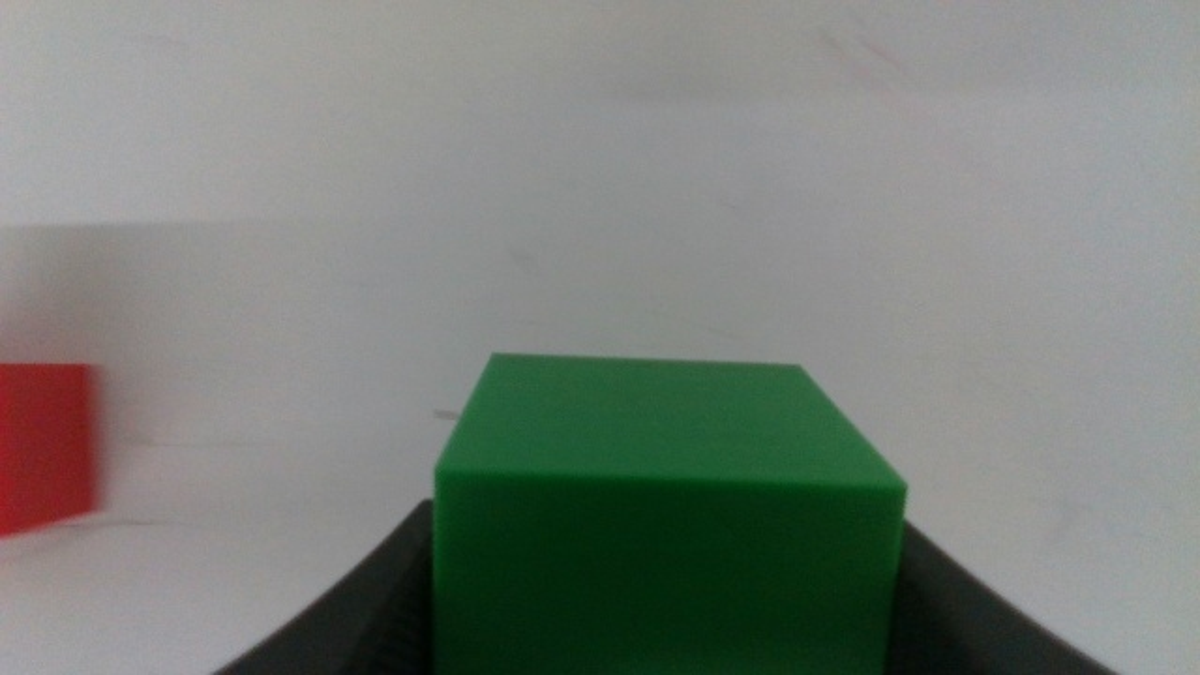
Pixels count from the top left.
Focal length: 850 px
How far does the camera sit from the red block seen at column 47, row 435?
approx. 0.271 m
